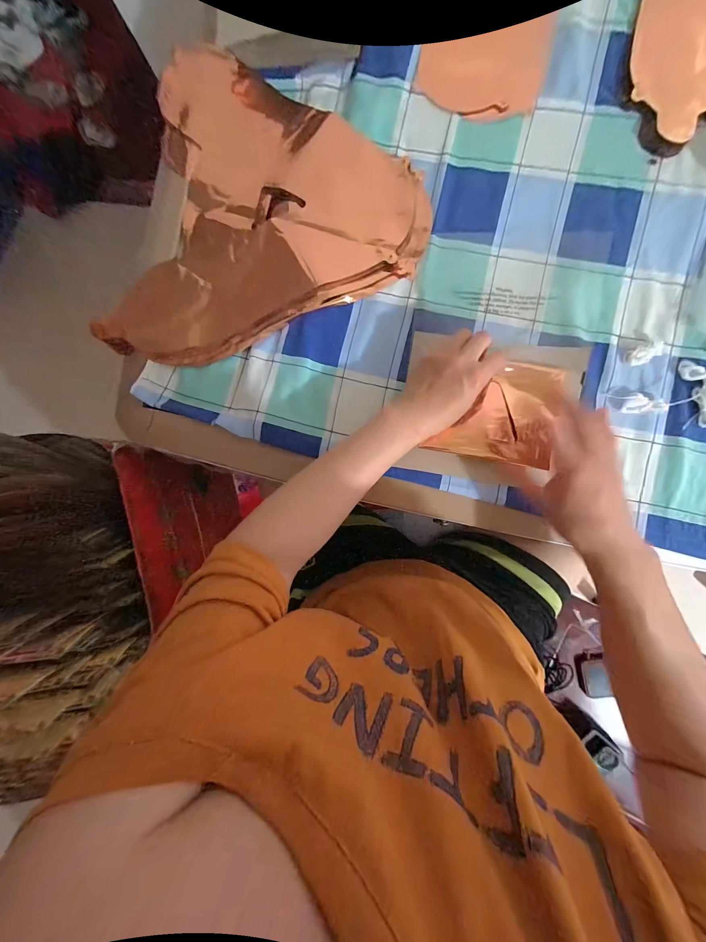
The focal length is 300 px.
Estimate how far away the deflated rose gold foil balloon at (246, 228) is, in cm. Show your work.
Edge pixels: (236, 57), (150, 360)
True size ~ 37.9 cm
Size in the image = sqrt((236 - 150)**2 + (360 - 57)**2) = 315 px
Depth = focal length * true size / size in the image = 300 * 37.9 / 315 = 36.1 cm
